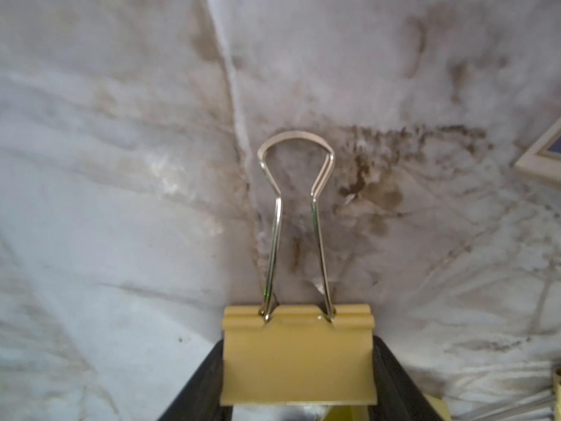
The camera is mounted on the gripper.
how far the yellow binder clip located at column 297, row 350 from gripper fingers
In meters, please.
roughly 0.016 m
